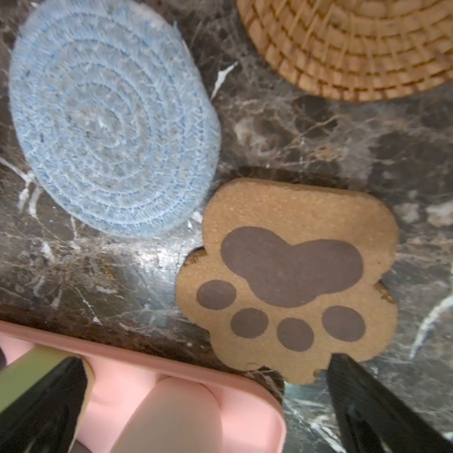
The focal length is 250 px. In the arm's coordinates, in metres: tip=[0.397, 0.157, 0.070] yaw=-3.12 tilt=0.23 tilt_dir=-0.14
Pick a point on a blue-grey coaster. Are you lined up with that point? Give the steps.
Blue-grey coaster: at (117, 123)
Spot straight below the gripper: (229, 280)
Offset right in the image ≈ -0.054 m
Offset up in the image ≈ 0.077 m
Image right, in the arm's axes = (cos(yaw), sin(yaw)) = (cos(-3.12), sin(-3.12)) = (-1.000, -0.022)
Image up, in the arm's axes = (-sin(yaw), cos(yaw)) = (0.022, -1.000)
Move = offset right × image right + offset up × image up = -0.054 × (-1.000, -0.022) + 0.077 × (0.022, -1.000) = (0.056, -0.076) m
Goal = tip + move = (0.397, 0.157) + (0.056, -0.076) = (0.453, 0.081) m
Distance to move = √(0.056² + (-0.076)²) = 0.094 m
Lined up (within 0.02 m)? 0.094 ≥ 0.02, so no
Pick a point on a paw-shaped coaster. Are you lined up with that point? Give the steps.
Paw-shaped coaster: at (281, 288)
Spot straight below the gripper: (229, 280)
Offset right in the image ≈ 0.029 m
Offset up in the image ≈ 0.000 m
Image right, in the arm's axes = (cos(yaw), sin(yaw)) = (cos(-3.12), sin(-3.12)) = (-1.000, -0.022)
Image up, in the arm's axes = (-sin(yaw), cos(yaw)) = (0.022, -1.000)
Move = offset right × image right + offset up × image up = 0.029 × (-1.000, -0.022) + 0.000 × (0.022, -1.000) = (-0.029, -0.001) m
Goal = tip + move = (0.397, 0.157) + (-0.029, -0.001) = (0.368, 0.156) m
Distance to move = √((-0.029)² + (-0.001)²) = 0.029 m
Lined up (within 0.02 m)? 0.029 ≥ 0.02, so no
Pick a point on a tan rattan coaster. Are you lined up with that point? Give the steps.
Tan rattan coaster: at (351, 49)
Spot straight below the gripper: (229, 280)
Offset right in the image ≈ 0.041 m
Offset up in the image ≈ 0.101 m
Image right, in the arm's axes = (cos(yaw), sin(yaw)) = (cos(-3.12), sin(-3.12)) = (-1.000, -0.022)
Image up, in the arm's axes = (-sin(yaw), cos(yaw)) = (0.022, -1.000)
Move = offset right × image right + offset up × image up = 0.041 × (-1.000, -0.022) + 0.101 × (0.022, -1.000) = (-0.039, -0.102) m
Goal = tip + move = (0.397, 0.157) + (-0.039, -0.102) = (0.358, 0.055) m
Distance to move = √((-0.039)² + (-0.102)²) = 0.109 m
Lined up (within 0.02 m)? 0.109 ≥ 0.02, so no
